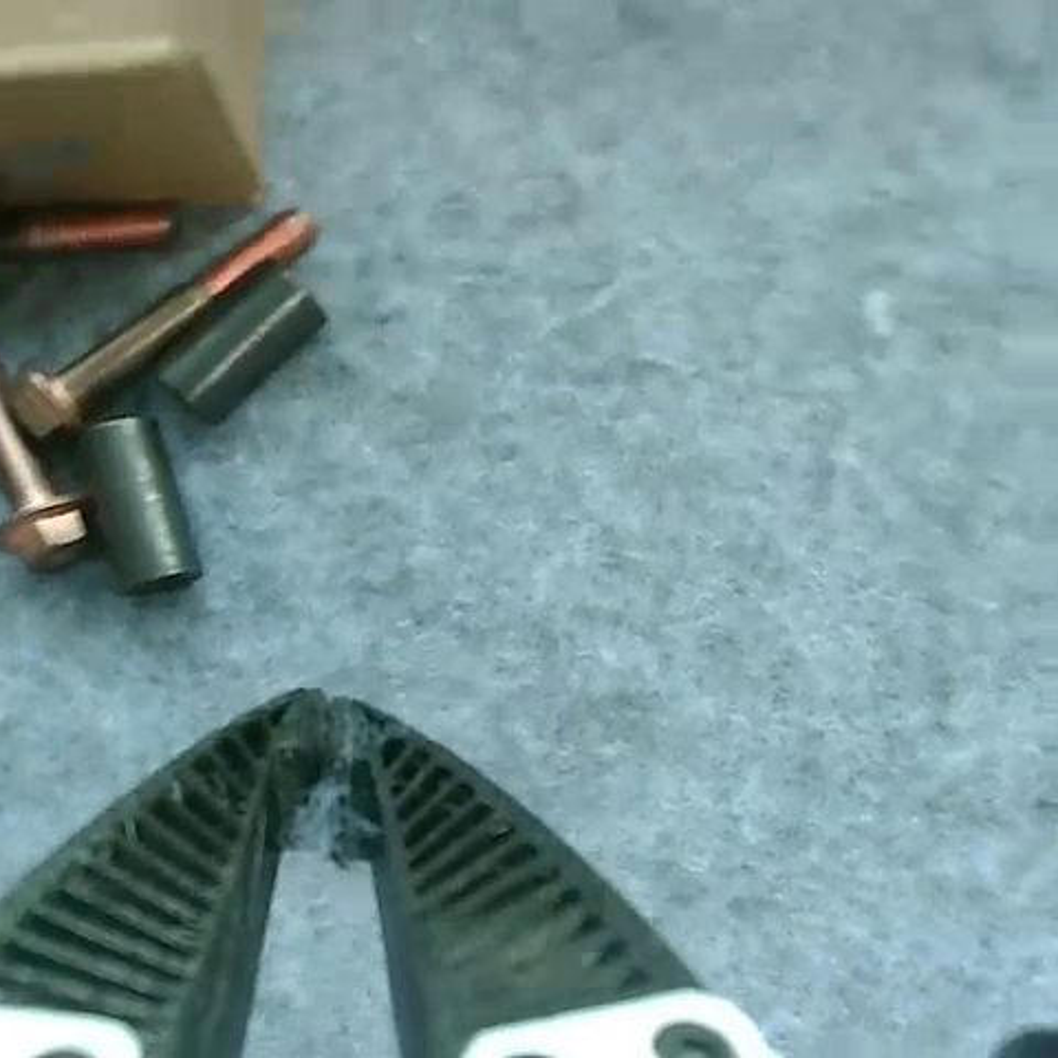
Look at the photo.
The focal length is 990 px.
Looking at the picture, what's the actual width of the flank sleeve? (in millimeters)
18 millimetres

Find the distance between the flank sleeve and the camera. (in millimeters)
199 millimetres

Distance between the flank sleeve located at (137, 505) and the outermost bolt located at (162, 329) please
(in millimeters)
39 millimetres

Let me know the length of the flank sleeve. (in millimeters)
36 millimetres

